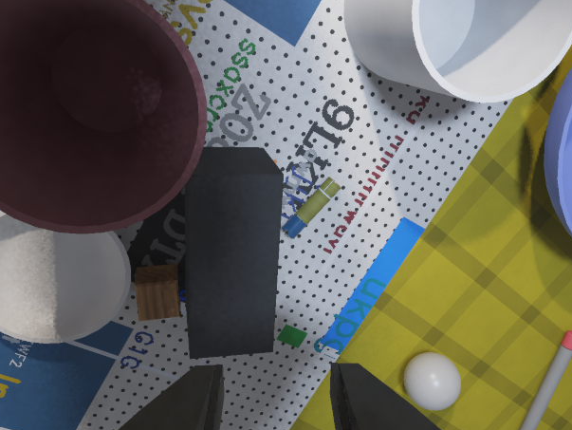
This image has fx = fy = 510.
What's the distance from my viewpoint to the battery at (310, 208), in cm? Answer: About 30.9 centimetres
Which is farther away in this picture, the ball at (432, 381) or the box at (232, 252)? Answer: The ball
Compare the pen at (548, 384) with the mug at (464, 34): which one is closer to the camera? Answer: The mug
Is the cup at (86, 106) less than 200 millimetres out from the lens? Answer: No
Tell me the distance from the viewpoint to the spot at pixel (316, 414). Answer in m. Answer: About 0.381 metres
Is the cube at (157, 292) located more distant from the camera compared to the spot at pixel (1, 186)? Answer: Yes
